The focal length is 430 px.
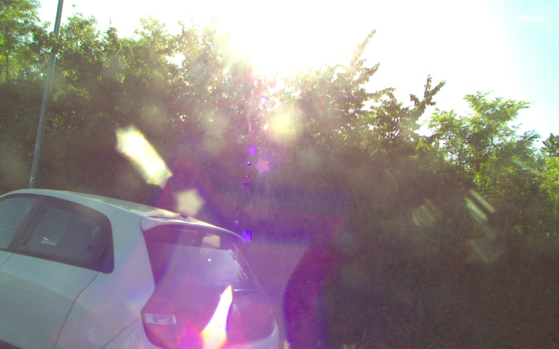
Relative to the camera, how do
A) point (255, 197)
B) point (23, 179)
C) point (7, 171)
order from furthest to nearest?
1. point (7, 171)
2. point (23, 179)
3. point (255, 197)

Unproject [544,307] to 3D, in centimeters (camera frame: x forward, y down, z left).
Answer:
(460, 133, -271)

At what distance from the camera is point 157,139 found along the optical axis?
867 centimetres

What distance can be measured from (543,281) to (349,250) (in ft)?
6.67

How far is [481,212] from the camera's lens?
6.32m

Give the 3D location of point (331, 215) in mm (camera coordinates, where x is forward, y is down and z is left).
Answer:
(6062, 559, -712)

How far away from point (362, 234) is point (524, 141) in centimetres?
577

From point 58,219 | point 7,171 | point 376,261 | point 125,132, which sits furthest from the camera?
point 7,171

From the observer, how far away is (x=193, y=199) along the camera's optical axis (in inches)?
268

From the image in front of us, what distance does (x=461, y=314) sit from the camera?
192 inches

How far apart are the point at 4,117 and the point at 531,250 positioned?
14.9 meters

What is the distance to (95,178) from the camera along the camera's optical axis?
28.3ft

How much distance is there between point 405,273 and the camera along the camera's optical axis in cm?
524

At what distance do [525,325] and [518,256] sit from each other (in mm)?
701

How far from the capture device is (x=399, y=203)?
22.6 feet

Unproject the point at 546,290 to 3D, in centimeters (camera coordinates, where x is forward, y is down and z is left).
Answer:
(464, 117, -275)

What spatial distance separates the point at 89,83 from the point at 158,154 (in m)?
1.89

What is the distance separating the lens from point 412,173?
7221mm

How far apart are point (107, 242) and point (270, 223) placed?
374 cm

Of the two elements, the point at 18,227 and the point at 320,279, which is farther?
the point at 320,279

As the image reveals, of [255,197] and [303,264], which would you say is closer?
[303,264]

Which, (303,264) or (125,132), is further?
(125,132)

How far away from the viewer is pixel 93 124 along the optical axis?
28.2 ft
